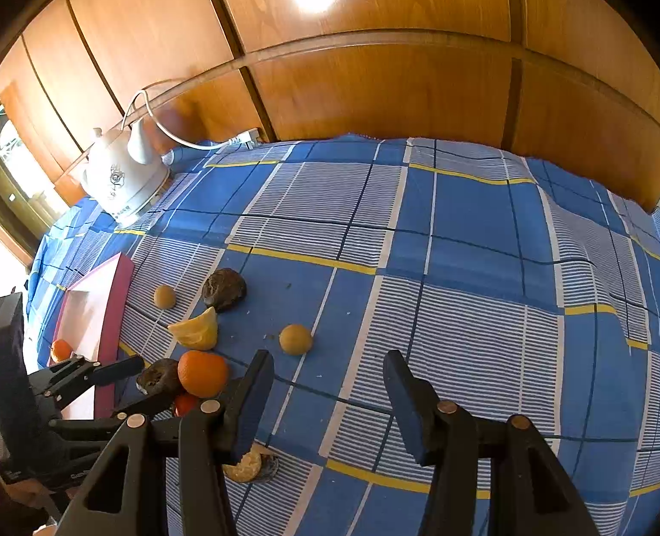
point (500, 213) camera depth - 9.1 inches
camera range to point (158, 248) - 12.1 inches
camera-nearest of point (170, 480) and point (170, 297) - point (170, 480)
d(point (170, 297), point (440, 161)) - 13.9 inches
camera depth of point (237, 110) - 15.2 inches
Distance (point (402, 277), point (500, 213)) - 5.4 inches
depth at point (402, 277) - 8.5 inches
lens-to-point (440, 161) distance - 11.6 inches
